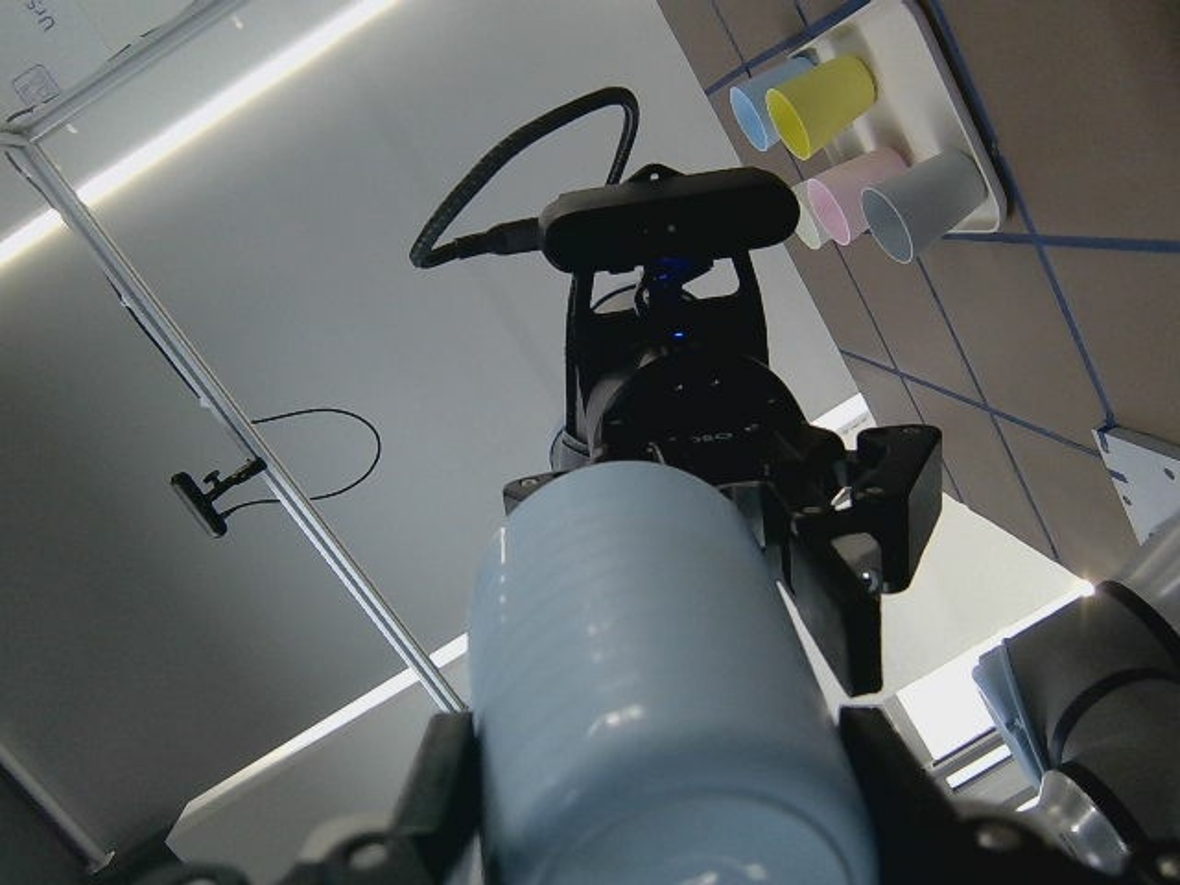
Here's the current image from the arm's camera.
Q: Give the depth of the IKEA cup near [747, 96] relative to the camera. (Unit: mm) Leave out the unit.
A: 905
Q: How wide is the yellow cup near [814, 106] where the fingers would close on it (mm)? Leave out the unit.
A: 63
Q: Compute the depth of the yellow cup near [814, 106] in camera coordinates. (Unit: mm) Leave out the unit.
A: 815
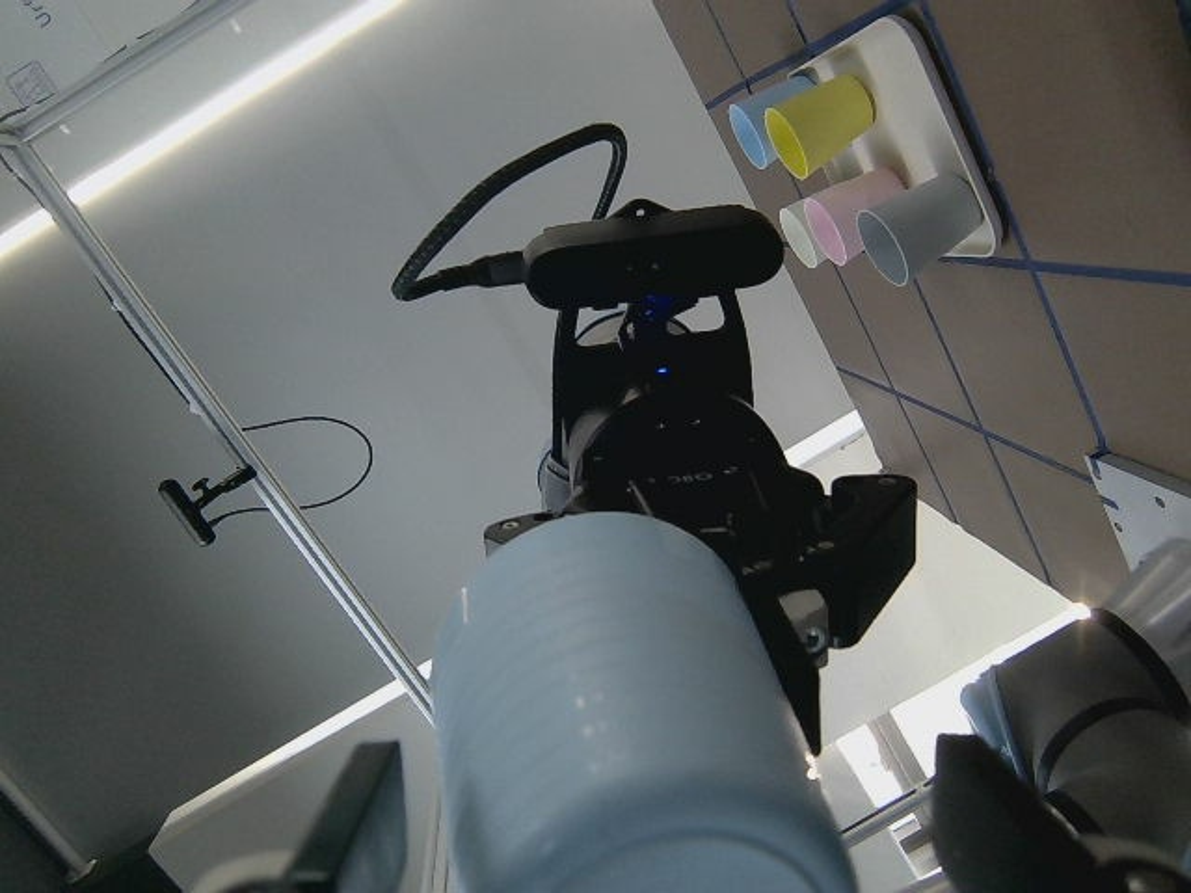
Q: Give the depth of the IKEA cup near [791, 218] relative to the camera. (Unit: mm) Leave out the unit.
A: 944
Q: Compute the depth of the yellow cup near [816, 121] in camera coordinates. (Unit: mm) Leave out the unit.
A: 821
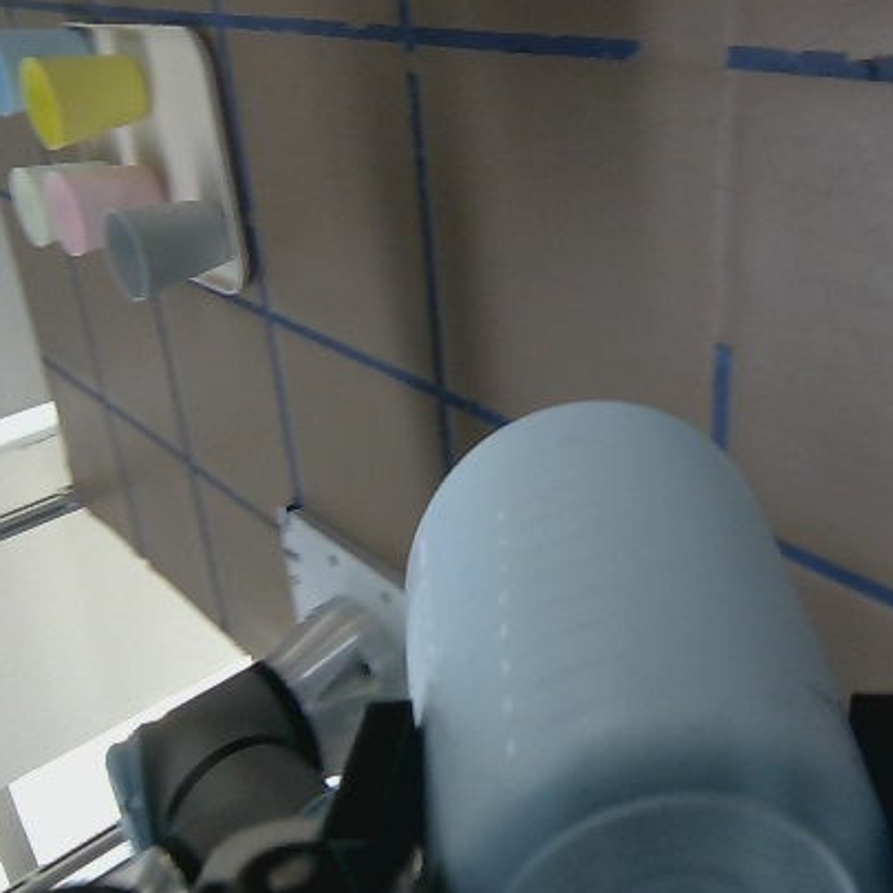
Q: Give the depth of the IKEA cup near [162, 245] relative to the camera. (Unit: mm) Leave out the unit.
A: 825
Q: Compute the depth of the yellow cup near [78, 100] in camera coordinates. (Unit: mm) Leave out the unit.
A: 831
